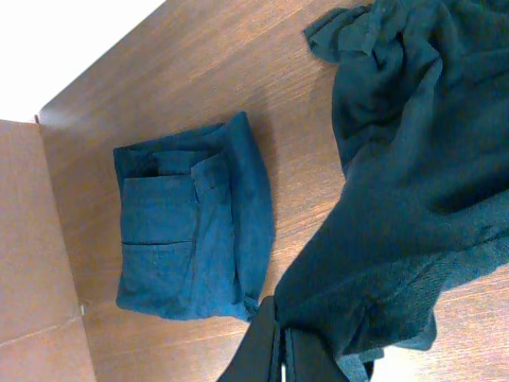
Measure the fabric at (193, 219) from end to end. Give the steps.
Physical size ≈ 26.1 cm
Endpoints: (192, 131), (196, 317)
Apparent size = sqrt((196 - 192)^2 + (317 - 131)^2) = 186 px
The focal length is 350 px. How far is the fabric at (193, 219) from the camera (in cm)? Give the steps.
Distance = focal length * physical size / apparent size = 350 * 26.1 / 186 = 49.1 cm
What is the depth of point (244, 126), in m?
0.44
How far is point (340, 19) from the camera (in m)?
0.39
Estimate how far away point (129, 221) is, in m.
0.51
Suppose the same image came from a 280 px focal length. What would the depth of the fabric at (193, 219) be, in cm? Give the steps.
Distance = focal length * physical size / apparent size = 280 * 26.1 / 186 = 39.3 cm
